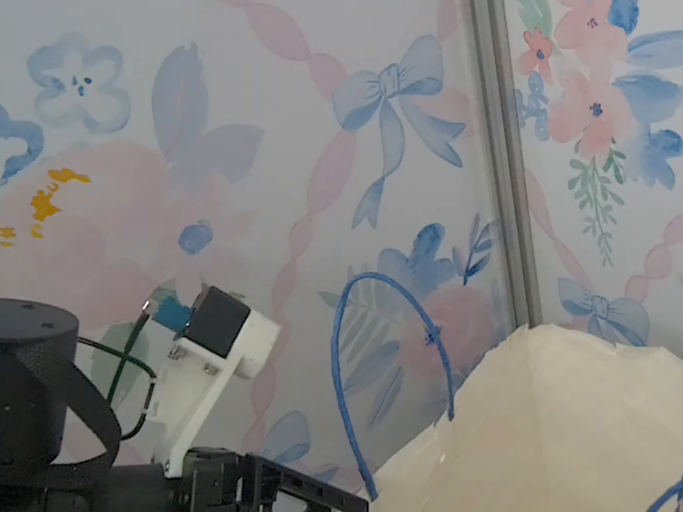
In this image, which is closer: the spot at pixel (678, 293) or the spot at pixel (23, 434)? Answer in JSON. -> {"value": "spot at pixel (23, 434)"}
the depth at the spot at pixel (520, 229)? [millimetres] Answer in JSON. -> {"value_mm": 848}
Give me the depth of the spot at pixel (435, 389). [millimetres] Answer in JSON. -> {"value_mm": 885}
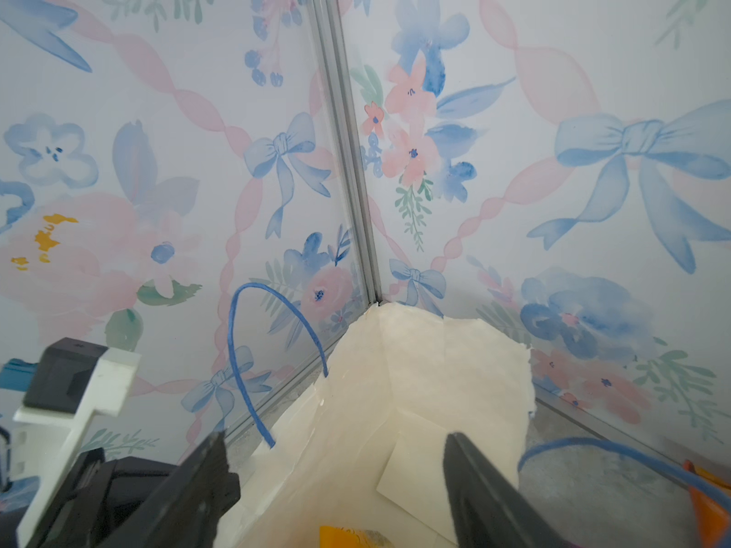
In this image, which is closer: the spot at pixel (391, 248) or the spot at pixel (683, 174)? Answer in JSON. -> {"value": "spot at pixel (683, 174)"}
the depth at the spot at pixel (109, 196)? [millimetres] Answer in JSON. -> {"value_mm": 349}
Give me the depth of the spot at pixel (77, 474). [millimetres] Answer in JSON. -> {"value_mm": 177}
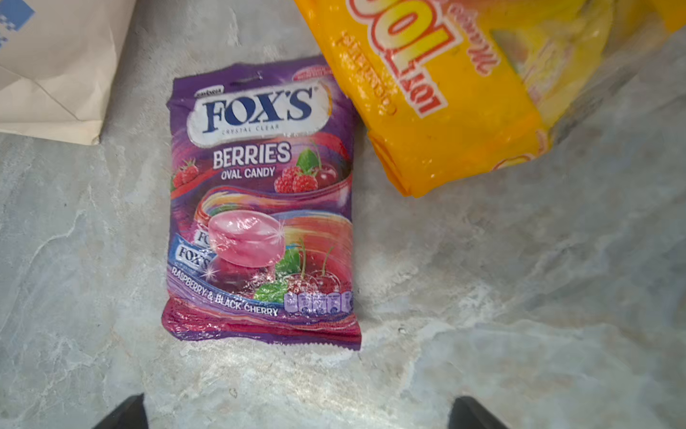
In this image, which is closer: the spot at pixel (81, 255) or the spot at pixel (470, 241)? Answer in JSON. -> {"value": "spot at pixel (470, 241)"}
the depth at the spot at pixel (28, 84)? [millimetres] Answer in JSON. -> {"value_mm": 177}
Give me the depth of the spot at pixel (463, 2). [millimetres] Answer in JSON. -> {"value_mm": 151}
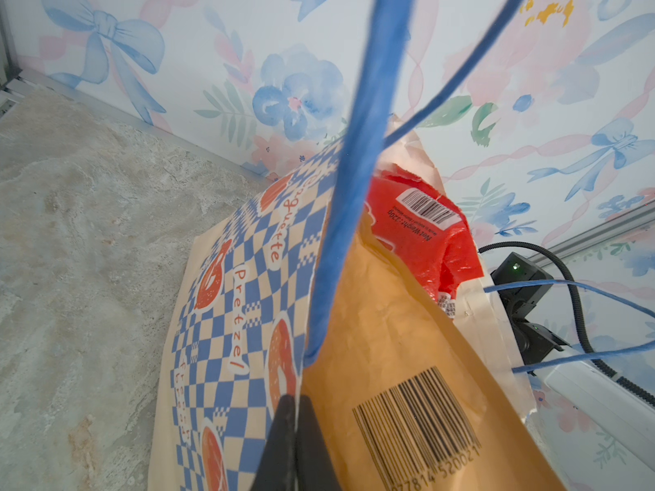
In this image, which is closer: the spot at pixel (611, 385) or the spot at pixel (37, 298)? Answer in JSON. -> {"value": "spot at pixel (37, 298)"}
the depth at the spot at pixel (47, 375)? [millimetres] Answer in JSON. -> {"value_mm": 225}
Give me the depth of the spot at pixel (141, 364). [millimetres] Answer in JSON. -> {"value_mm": 272}
